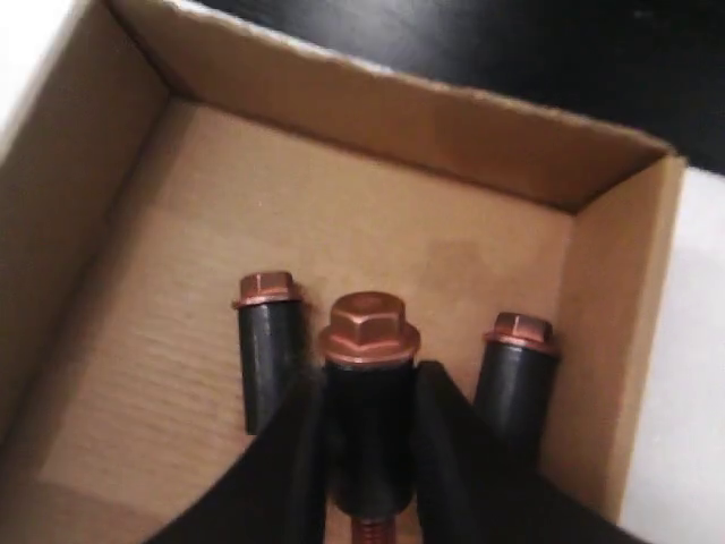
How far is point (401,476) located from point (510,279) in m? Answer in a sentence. It comes to 0.062m.
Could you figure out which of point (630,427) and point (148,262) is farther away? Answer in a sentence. Point (148,262) is further.
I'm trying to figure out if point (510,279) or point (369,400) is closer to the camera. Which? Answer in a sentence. Pretty sure it's point (369,400).
